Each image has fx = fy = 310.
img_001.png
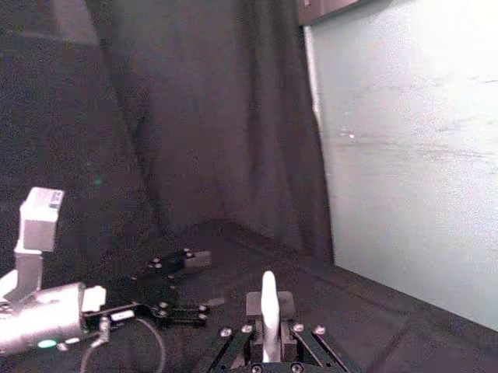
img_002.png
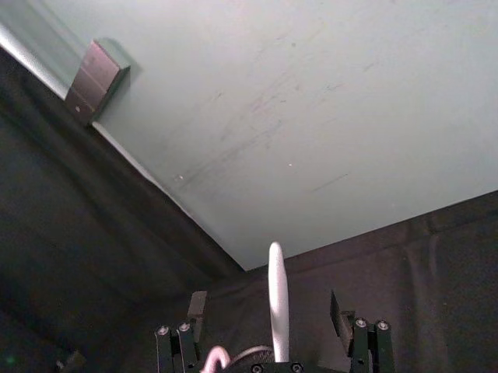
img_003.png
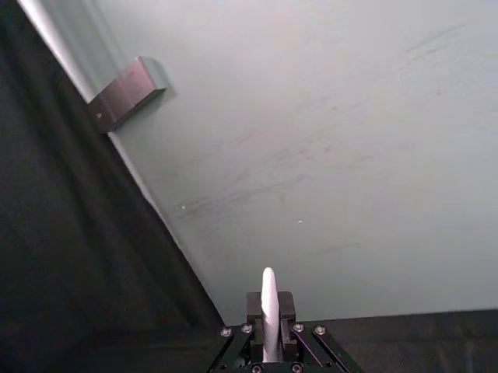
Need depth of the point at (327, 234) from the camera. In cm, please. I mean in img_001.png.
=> Roughly 93.6 centimetres
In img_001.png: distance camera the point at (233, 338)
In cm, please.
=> Roughly 12.2 centimetres
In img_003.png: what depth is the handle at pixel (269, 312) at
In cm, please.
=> Roughly 14.1 centimetres
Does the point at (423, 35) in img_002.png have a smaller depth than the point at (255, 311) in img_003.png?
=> No
